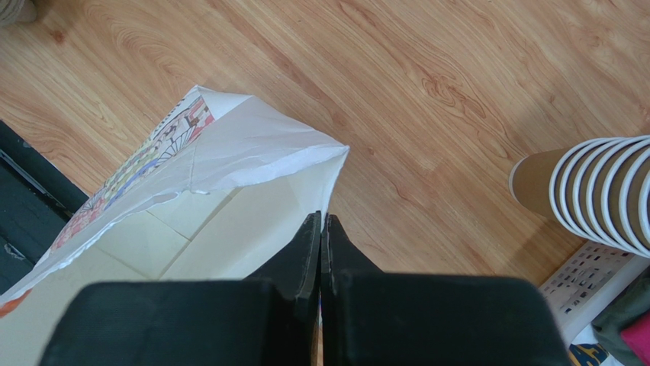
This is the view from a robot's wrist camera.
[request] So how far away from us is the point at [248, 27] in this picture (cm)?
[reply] 36.4 cm.
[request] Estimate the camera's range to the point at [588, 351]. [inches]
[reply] 12.3 in.
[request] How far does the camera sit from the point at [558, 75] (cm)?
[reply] 36.5 cm.
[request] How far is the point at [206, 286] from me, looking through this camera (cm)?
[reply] 3.4 cm.
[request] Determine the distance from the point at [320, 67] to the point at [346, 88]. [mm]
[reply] 38 mm.
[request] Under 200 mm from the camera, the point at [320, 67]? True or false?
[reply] False.
